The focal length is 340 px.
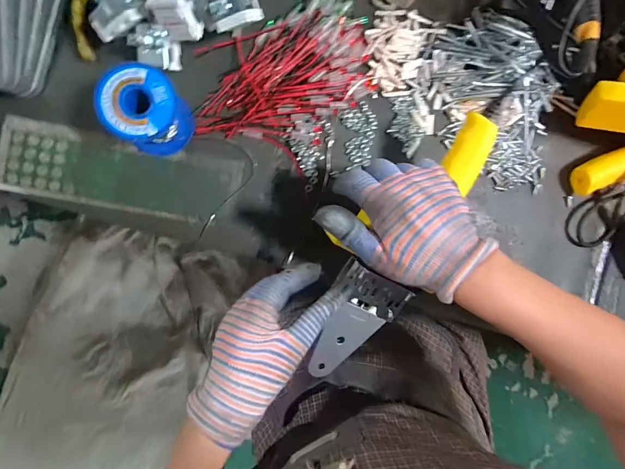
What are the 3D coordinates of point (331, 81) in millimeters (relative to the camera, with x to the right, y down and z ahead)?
(19, -156, 350)

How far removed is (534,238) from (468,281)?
201 millimetres

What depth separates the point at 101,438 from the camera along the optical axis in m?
1.046

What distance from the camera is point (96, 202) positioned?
33.5 cm

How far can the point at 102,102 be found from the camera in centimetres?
27.7

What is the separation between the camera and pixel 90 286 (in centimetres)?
101.9

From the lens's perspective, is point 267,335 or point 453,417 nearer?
point 267,335

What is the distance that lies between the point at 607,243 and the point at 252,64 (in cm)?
44.5

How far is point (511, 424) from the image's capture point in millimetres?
1358

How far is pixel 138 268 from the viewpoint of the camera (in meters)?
1.058

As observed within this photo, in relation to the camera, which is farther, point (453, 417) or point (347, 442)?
point (453, 417)

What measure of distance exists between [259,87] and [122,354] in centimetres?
104.1

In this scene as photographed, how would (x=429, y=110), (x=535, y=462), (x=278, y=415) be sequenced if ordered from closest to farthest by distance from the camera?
(x=429, y=110), (x=278, y=415), (x=535, y=462)

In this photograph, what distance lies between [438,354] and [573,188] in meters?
0.289

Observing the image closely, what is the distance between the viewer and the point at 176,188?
1.131 feet

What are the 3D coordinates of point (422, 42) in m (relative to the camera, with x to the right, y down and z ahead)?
(0.118, -0.206, 0.369)

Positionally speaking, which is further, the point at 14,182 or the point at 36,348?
the point at 36,348

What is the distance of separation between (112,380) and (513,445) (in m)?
1.479

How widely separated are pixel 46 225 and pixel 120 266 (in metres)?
0.256

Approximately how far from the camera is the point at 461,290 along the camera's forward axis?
0.258m

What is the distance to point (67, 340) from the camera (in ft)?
3.322

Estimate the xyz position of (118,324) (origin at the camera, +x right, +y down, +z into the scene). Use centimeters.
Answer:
(-60.0, 27.7, 106.4)

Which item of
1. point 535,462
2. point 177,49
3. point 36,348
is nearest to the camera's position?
point 177,49
